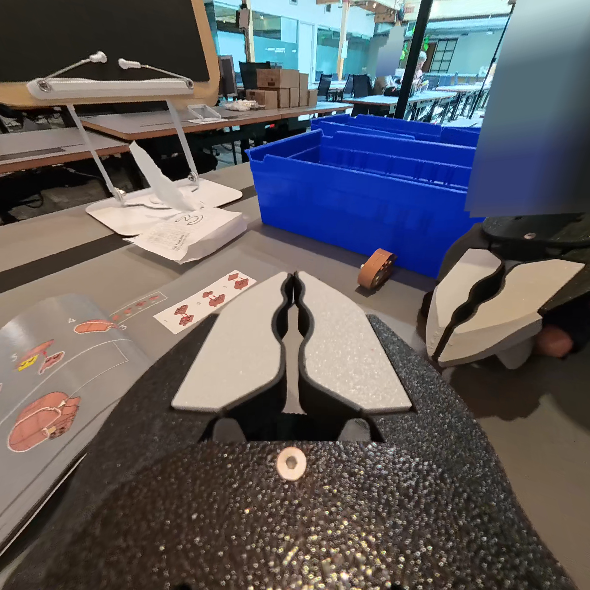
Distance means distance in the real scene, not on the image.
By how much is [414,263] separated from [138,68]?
482 mm

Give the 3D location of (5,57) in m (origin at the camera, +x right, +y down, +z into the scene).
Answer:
(-0.335, -0.275, 0.287)

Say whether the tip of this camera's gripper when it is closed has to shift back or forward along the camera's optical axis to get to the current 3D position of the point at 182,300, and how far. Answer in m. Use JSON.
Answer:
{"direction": "forward", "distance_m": 0.112}

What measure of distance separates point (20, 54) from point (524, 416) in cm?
62.3

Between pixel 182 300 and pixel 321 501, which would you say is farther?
pixel 182 300

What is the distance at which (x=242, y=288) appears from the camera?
270mm

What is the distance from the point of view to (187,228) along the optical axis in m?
0.318

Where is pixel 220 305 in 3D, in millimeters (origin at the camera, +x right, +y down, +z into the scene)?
(-75, 10, 251)

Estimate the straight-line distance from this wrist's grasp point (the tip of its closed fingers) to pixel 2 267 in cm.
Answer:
37.6

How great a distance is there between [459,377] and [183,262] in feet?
0.968

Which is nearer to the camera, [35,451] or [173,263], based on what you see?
[35,451]

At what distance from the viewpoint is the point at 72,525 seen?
0.044m

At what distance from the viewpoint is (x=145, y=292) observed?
0.266 metres

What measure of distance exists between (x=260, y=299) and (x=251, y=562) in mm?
76

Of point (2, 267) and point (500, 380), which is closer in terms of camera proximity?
point (500, 380)

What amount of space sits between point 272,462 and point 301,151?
46.9cm

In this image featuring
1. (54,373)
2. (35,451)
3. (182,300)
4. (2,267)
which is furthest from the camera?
(2,267)

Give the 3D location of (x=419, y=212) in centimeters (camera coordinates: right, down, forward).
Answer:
(12.7, -8.4, 25.3)

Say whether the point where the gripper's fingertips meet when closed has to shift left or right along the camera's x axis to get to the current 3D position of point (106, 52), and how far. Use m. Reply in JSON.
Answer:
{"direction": "left", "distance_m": 0.257}

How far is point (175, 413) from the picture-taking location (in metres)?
0.062

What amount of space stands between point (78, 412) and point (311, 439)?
0.450 ft

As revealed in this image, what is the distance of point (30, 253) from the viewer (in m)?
0.316

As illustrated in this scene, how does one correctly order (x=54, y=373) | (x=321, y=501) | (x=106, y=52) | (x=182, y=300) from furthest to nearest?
(x=106, y=52) > (x=182, y=300) > (x=54, y=373) > (x=321, y=501)

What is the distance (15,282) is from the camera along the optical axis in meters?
0.273

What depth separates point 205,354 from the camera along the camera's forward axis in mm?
77

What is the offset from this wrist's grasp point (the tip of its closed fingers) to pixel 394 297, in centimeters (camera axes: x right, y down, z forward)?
(10.9, 1.4, 12.5)

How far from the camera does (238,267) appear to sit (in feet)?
0.982
